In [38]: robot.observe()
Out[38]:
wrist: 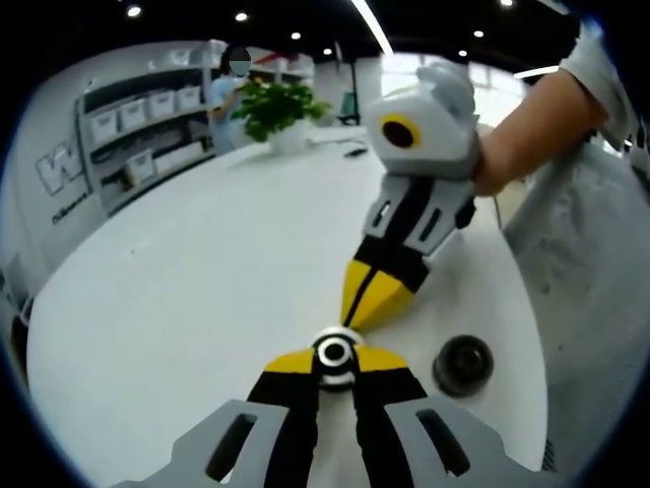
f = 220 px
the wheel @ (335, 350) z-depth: 124mm.
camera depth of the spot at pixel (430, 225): 133mm.
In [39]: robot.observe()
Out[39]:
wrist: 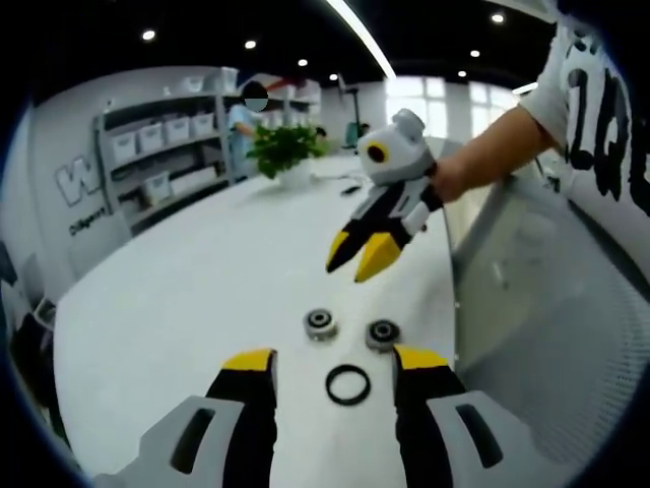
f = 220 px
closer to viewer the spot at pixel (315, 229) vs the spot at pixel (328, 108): The spot at pixel (315, 229).
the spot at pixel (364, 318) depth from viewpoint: 270mm.
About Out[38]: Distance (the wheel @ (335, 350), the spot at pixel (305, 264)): 112mm.
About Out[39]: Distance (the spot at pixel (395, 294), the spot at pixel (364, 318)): 66mm.
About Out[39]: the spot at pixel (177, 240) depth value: 591mm.
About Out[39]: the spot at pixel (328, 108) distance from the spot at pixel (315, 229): 5225mm.
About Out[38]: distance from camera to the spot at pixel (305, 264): 222mm.
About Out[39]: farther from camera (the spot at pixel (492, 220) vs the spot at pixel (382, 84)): The spot at pixel (382, 84).
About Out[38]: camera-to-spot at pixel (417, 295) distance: 176mm.
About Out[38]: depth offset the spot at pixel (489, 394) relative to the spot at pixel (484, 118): -3111mm.
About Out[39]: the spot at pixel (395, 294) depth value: 303mm.
